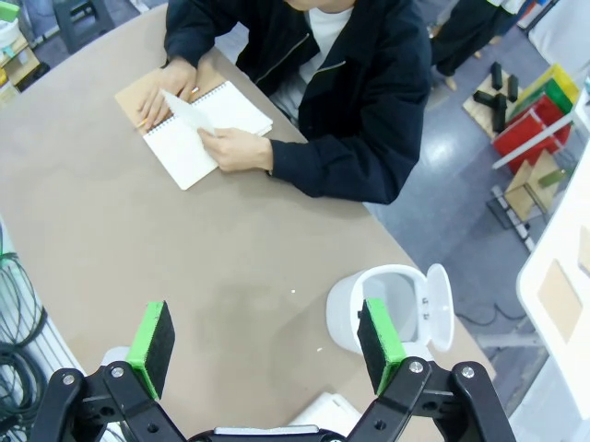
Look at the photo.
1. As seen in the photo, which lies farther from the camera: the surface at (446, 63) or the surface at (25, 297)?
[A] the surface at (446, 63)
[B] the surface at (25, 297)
[A]
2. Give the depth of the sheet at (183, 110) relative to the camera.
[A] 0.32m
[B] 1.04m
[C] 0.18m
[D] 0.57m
[D]
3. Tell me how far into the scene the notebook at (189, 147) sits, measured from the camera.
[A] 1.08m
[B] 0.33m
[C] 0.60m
[C]
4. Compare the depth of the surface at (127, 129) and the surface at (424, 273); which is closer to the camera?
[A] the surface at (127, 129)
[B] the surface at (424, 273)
[A]
